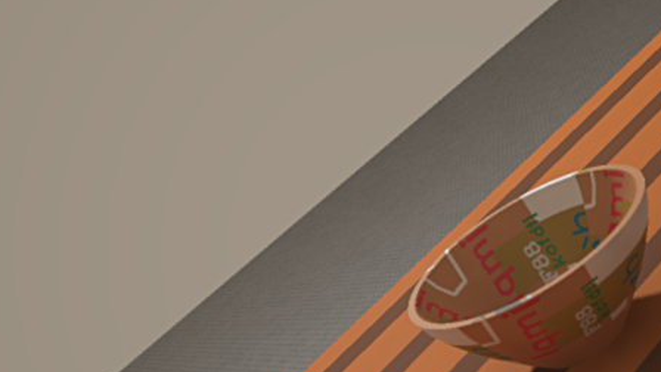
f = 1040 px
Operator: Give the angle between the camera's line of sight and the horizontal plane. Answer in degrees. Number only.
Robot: 11
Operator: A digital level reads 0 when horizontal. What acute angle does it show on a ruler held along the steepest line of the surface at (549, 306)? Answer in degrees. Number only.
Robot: 67
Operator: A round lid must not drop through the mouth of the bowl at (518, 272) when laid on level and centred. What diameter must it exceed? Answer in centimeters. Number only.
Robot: 10
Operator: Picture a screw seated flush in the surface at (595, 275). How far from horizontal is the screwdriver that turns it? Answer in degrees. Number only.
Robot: 24
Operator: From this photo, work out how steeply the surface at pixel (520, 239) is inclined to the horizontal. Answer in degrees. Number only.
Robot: 59
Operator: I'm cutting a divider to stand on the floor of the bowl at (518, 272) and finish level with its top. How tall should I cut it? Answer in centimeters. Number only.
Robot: 4
